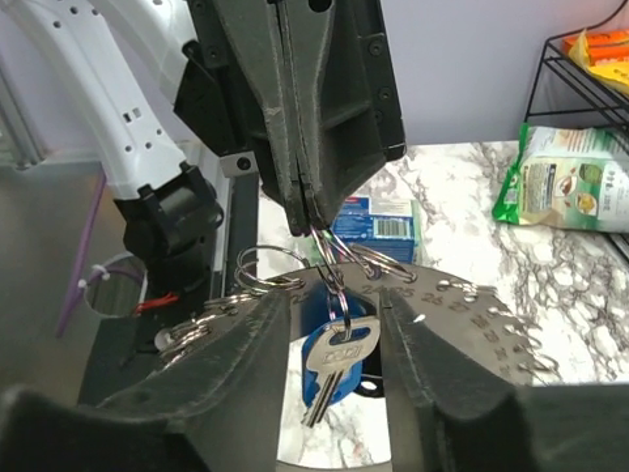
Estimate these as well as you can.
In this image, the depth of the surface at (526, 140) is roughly twenty-seven inches.
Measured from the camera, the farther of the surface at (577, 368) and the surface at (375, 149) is the surface at (577, 368).
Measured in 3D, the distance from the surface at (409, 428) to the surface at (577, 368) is twenty inches.
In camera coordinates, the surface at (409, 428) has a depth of three inches.
